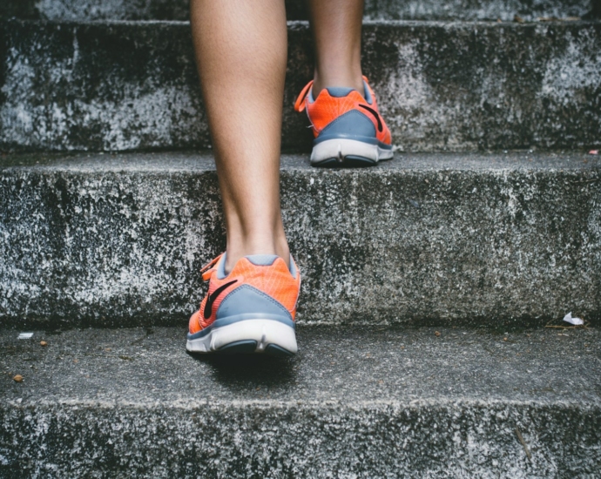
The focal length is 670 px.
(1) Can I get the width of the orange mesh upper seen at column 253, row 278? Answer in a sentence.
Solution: A gripper closing on the orange mesh upper seen at column 253, row 278 needs an opening of about 80 mm.
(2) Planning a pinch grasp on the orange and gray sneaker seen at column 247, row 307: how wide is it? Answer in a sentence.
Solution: The true width of the orange and gray sneaker seen at column 247, row 307 is 115 mm.
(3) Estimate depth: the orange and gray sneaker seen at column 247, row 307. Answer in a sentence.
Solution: From the look of it, the orange and gray sneaker seen at column 247, row 307 is 648 mm from the camera.
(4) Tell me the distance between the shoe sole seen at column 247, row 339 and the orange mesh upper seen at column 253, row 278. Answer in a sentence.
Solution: The Euclidean distance from the shoe sole seen at column 247, row 339 to the orange mesh upper seen at column 253, row 278 measures 62 mm.
